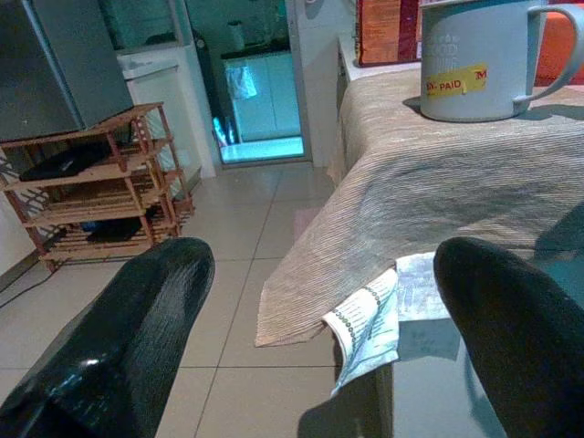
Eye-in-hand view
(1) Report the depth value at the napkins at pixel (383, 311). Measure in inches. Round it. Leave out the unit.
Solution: 11
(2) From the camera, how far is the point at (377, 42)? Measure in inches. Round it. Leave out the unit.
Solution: 24
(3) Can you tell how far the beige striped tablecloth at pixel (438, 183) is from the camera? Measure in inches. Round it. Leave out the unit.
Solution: 10
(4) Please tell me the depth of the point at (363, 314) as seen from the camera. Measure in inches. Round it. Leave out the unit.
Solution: 10
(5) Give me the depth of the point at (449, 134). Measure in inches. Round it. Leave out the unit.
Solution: 10
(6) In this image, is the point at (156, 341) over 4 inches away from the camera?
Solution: No
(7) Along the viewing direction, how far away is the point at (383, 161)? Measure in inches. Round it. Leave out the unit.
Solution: 10
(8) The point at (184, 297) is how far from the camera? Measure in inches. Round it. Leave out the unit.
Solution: 3
